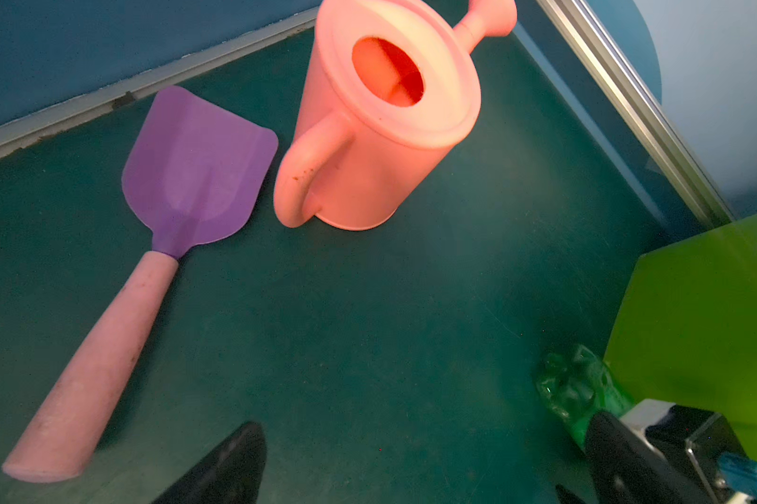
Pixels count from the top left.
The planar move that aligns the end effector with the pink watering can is 0.000 meters to the left and 0.098 meters up.
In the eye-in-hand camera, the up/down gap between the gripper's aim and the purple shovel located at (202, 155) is 0.045 meters up.
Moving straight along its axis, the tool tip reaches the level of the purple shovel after 0.147 meters.
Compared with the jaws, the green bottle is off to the right.
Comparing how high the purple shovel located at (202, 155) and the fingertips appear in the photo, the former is higher.
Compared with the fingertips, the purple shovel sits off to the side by 0.138 meters to the left.
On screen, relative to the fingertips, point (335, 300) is higher.
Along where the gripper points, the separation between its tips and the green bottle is 0.123 meters.
